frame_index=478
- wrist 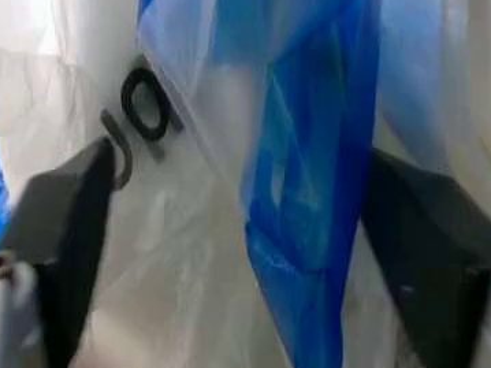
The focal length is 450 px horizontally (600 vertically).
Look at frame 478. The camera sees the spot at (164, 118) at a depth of 231 mm.
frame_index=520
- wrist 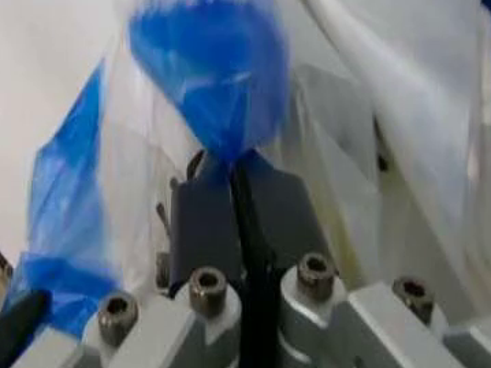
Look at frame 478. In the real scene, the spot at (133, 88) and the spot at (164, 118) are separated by 21 mm, point to point.
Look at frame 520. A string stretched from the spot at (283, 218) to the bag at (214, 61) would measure 39 mm.
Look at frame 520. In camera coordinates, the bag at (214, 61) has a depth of 123 mm.
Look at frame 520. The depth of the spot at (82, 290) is 222 mm.
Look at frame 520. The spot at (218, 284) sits 87 mm from the camera.
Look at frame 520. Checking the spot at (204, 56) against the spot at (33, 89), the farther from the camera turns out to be the spot at (33, 89).
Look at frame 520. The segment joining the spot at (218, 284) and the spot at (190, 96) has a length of 49 mm.
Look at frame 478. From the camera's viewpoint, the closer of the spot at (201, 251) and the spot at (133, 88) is the spot at (133, 88).
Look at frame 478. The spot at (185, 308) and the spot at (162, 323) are 17 mm apart.
